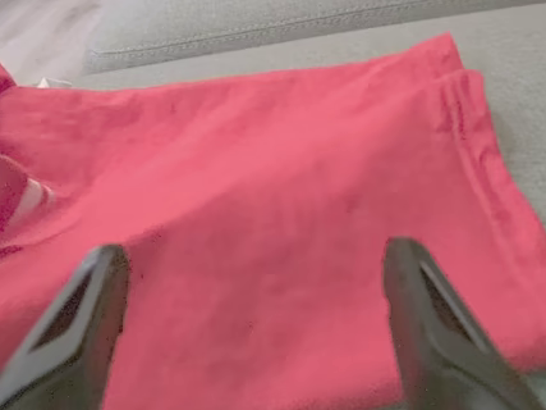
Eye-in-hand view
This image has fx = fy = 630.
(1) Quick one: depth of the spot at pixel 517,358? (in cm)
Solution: 16.9cm from the camera.
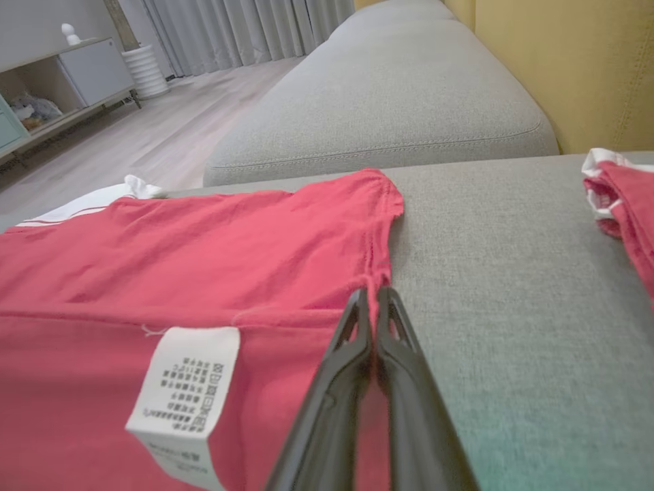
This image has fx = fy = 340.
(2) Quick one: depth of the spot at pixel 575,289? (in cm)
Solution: 15.8cm from the camera.
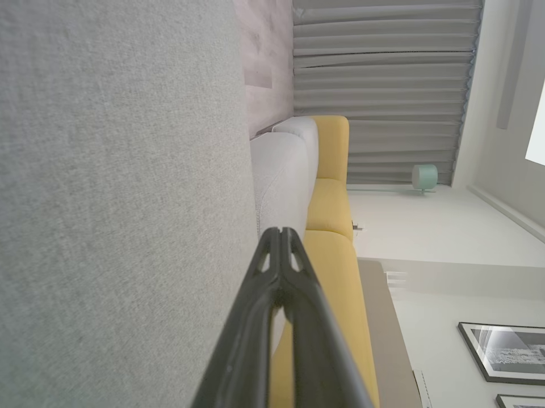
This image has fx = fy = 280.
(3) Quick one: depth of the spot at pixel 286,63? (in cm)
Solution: 291.9cm from the camera.
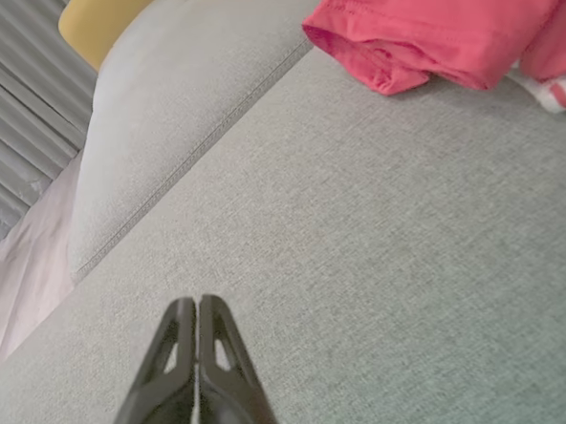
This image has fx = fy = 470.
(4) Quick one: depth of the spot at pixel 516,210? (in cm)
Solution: 18.1cm from the camera.
